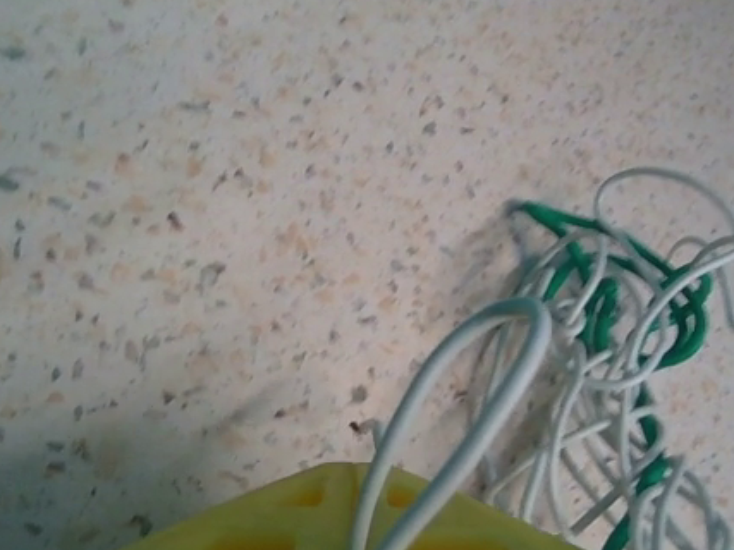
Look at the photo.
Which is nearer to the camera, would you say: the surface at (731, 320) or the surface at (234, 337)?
surface at (234, 337)
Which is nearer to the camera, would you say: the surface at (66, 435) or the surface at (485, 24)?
surface at (66, 435)
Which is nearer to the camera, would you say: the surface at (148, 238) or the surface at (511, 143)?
surface at (148, 238)
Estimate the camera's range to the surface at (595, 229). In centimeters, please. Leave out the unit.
16.7
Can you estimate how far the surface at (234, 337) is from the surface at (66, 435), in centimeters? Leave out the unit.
3.3
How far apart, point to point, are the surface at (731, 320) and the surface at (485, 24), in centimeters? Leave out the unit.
11.1
